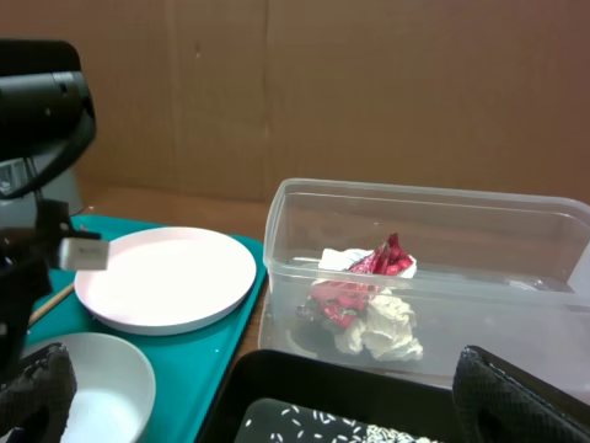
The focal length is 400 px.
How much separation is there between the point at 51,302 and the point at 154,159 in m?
0.333

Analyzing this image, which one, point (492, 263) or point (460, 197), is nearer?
point (460, 197)

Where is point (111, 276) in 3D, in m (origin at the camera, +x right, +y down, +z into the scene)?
(-0.197, 0.059, 0.413)

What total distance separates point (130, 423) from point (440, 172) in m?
0.495

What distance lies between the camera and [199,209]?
608mm

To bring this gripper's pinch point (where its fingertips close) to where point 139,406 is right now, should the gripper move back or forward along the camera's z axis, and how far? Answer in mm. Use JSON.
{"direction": "forward", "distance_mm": 180}

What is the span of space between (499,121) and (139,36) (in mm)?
514

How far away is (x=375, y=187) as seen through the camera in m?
0.441

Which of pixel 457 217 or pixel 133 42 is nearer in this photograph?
pixel 457 217

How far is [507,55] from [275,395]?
0.478 meters

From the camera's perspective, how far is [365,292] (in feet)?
0.944

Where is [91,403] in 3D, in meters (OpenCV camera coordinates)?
(-0.147, 0.132, 0.276)

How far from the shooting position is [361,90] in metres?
0.550

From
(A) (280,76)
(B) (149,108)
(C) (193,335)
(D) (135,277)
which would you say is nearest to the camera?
(C) (193,335)

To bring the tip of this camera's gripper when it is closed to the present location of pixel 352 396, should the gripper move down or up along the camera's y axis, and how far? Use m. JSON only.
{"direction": "down", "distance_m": 0.091}

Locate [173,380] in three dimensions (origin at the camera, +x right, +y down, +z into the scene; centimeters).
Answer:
(-9.6, 12.6, 30.8)

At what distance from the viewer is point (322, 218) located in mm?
455

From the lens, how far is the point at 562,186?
56.3 cm

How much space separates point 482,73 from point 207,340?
460 millimetres

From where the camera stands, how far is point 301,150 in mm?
601

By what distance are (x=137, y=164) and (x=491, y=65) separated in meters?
0.541

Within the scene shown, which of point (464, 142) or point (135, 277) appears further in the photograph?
point (464, 142)

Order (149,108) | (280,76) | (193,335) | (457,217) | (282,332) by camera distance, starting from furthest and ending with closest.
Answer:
1. (149,108)
2. (280,76)
3. (457,217)
4. (193,335)
5. (282,332)

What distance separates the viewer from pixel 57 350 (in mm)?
85

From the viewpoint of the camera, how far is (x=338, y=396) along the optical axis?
0.291 metres

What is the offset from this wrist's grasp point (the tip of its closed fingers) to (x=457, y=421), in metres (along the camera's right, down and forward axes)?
(0.117, 0.100, 0.182)

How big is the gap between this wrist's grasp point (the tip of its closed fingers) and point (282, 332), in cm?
23.7
